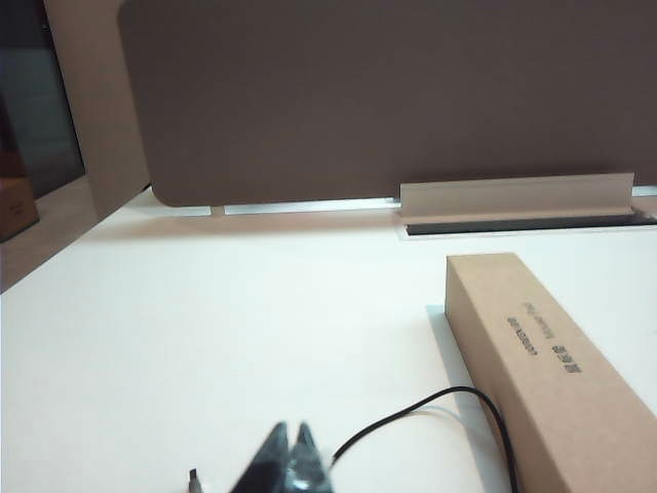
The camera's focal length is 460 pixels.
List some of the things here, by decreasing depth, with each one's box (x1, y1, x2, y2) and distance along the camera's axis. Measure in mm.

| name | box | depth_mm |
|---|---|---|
| brown cardboard box | [0, 178, 39, 241] | 3172 |
| dark gray desk divider | [118, 0, 657, 205] | 719 |
| black cable | [332, 386, 519, 493] | 283 |
| brown cardboard box | [446, 254, 657, 493] | 246 |

